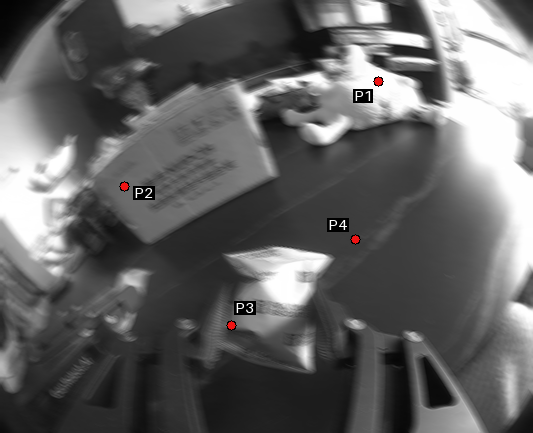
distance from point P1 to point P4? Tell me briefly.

Straight-line distance, point P1 to point P4: 322 mm.

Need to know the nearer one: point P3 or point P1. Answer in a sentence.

From the camera's viewpoint, the closer of point P3 and point P1 is point P3.

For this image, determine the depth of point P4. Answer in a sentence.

The distance between the lens and point P4 is 192 mm.

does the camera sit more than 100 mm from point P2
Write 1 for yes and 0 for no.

1

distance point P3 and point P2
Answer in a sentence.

From point P3 to point P2 it is 235 mm.

